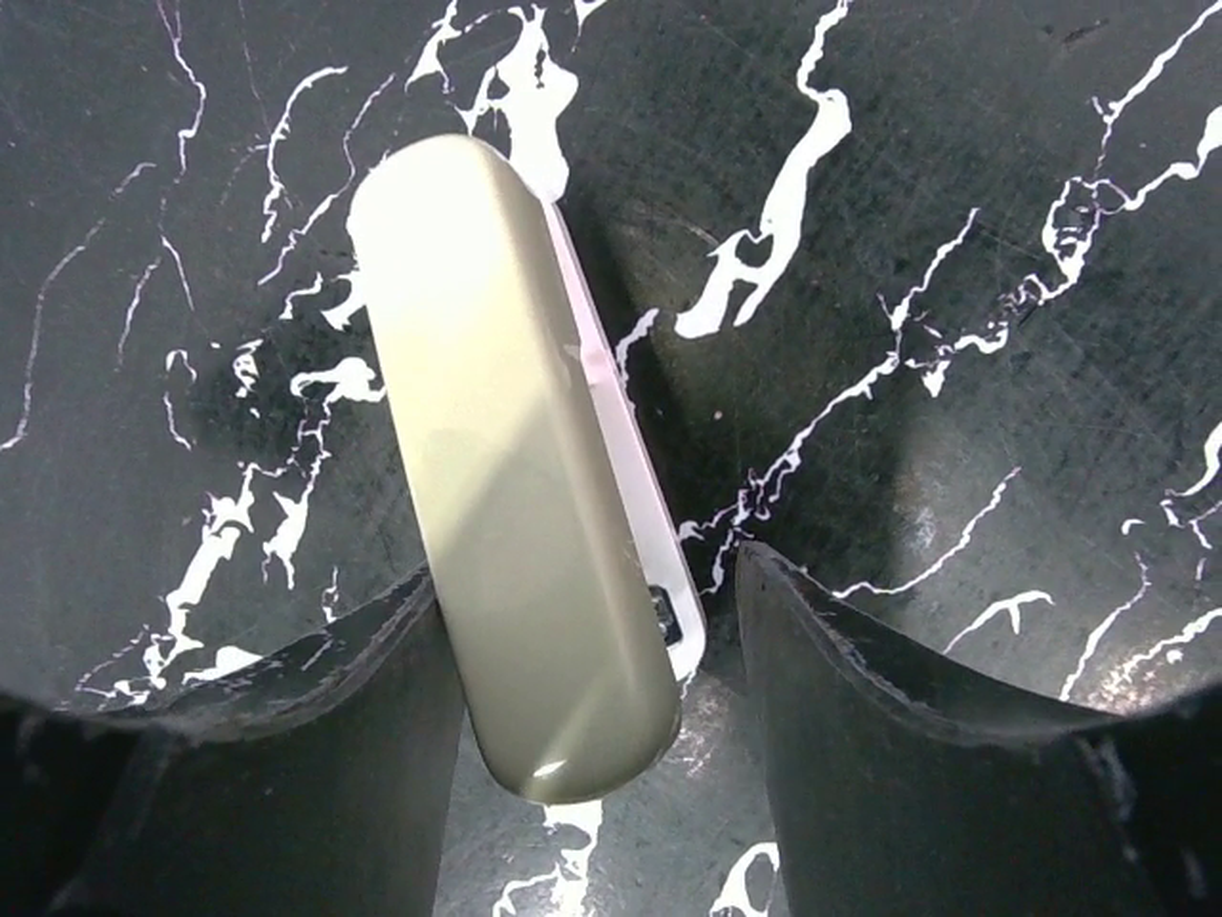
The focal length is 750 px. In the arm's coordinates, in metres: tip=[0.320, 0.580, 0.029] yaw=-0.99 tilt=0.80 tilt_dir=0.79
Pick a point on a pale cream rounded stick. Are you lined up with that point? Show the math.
Pale cream rounded stick: at (545, 600)
Going straight down, the gripper lands at: (609, 564)
Gap right in the picture: about 0.002 m
Gap up in the picture: about 0.005 m, after correcting for the viewing angle (in raw pixels, the point is below the landing spot)
Picture right, in the arm's axes = (cos(yaw), sin(yaw)) = (cos(-0.99), sin(-0.99)) = (0.549, -0.836)
Picture up, in the arm's axes = (-sin(yaw), cos(yaw)) = (0.836, 0.549)
Move = gap right * picture right + gap up * picture up = 0.002 * (0.549, -0.836) + 0.005 * (0.836, 0.549) = (0.005, 0.001) m
New position = tip + move = (0.320, 0.580) + (0.005, 0.001) = (0.325, 0.581) m
Length of the move = sqrt(0.005^2 + 0.001^2) = 0.005 m
Lined up (within 0.02 m)? 0.005 < 0.02, so yes
